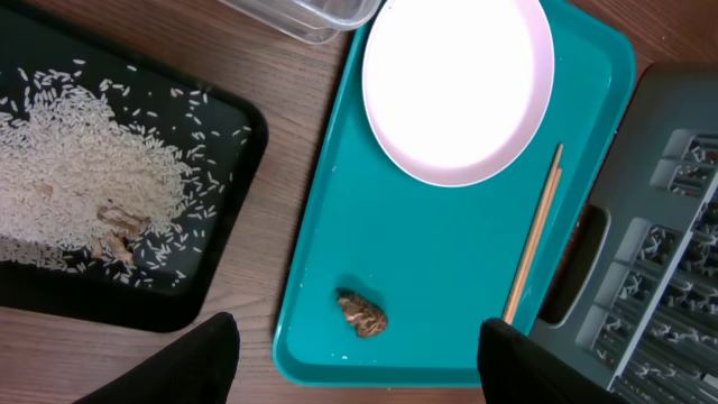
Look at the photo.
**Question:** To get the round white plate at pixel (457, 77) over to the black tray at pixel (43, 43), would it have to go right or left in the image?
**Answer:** left

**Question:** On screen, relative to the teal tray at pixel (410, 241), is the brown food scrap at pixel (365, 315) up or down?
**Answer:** down

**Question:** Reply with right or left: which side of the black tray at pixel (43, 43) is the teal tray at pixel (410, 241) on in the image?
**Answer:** right

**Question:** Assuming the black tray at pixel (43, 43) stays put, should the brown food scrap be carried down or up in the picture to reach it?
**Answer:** up

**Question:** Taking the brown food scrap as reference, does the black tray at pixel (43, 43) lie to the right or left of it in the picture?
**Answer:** left

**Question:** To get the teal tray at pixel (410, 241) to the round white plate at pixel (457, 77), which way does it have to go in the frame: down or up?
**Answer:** up

